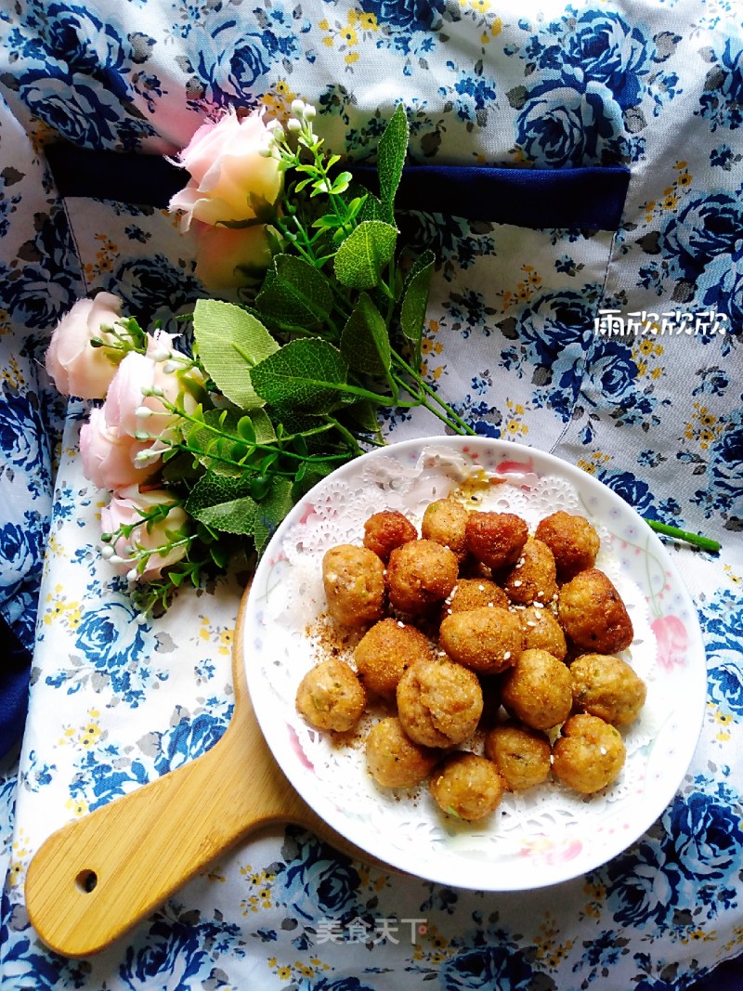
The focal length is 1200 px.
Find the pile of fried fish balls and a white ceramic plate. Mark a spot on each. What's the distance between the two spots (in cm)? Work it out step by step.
Pile of fried fish balls: pixel (477, 654), depth: about 49.3 cm
White ceramic plate: pixel (524, 817), depth: about 50.7 cm
Offset across the image: about 7.4 cm
Depth offset = 50.7 - 49.3 = 1.4 cm
Distance = sqrt(offset across the image^2 + depth offset^2) = sqrt(7.4^2 + 1.4^2) = 7.5 cm
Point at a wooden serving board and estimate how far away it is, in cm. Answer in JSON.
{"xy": [162, 836], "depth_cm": 52.7}
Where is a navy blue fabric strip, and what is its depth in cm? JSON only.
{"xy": [414, 189], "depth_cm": 56.4}
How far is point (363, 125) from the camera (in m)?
0.551
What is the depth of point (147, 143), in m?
0.565
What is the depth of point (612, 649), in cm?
51.8
